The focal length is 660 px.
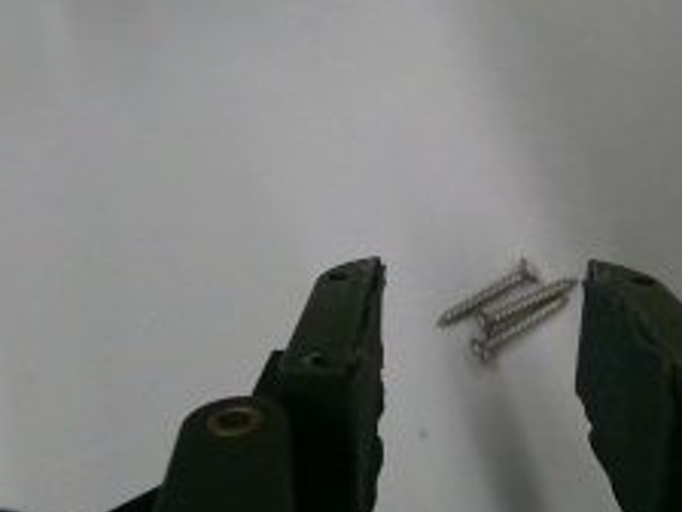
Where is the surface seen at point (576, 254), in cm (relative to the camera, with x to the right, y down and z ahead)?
(5.5, 0.0, 14.8)

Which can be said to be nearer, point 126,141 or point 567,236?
point 567,236

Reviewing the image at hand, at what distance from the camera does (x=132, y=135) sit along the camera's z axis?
18.6cm

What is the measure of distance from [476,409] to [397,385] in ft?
0.061

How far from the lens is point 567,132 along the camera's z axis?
157 millimetres

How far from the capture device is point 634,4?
16.4 centimetres

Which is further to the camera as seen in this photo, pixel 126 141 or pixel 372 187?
pixel 126 141

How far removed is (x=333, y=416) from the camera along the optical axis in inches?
2.81

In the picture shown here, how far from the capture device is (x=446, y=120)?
166mm

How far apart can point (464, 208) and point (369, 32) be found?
58 mm

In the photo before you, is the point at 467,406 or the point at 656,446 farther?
the point at 467,406

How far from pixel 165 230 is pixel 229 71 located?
4.7cm

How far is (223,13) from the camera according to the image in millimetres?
192

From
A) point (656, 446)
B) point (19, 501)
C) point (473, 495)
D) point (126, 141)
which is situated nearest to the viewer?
point (656, 446)

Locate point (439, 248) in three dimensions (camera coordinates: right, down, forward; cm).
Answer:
(2.4, -0.2, 15.6)

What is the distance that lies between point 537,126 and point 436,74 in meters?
0.030

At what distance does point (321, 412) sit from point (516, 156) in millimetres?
106

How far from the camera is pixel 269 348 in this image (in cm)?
15.8

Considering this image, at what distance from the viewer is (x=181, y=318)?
0.166 m

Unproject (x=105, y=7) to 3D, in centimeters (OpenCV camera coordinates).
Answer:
(-6.8, -7.2, 20.2)

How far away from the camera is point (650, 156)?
0.495 feet

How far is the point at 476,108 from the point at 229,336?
0.272 feet

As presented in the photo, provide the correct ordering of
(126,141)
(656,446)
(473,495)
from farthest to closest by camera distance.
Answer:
(126,141) > (473,495) > (656,446)
